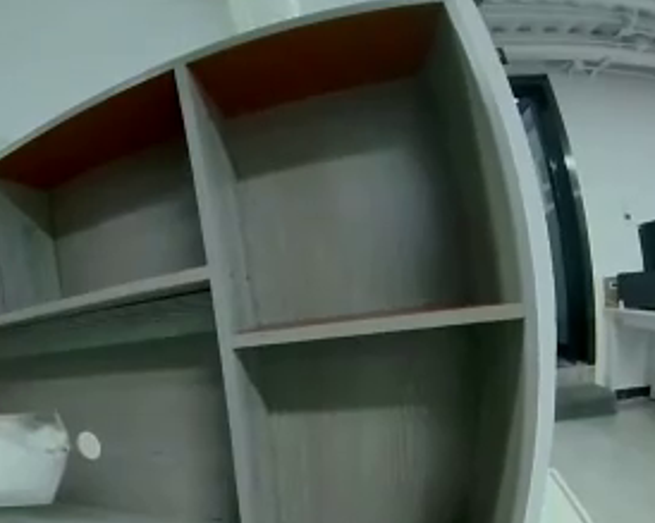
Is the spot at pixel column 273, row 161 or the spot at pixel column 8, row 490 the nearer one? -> The spot at pixel column 8, row 490
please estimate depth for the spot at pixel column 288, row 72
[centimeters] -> 39.6 centimetres
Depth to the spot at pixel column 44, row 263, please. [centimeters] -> 42.6 centimetres
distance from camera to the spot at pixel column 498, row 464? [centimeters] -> 33.8 centimetres
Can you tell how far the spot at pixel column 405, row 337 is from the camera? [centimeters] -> 42.6 centimetres
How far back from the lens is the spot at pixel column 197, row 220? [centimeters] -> 45.1 centimetres
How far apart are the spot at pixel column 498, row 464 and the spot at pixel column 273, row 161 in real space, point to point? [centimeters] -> 40.7 centimetres
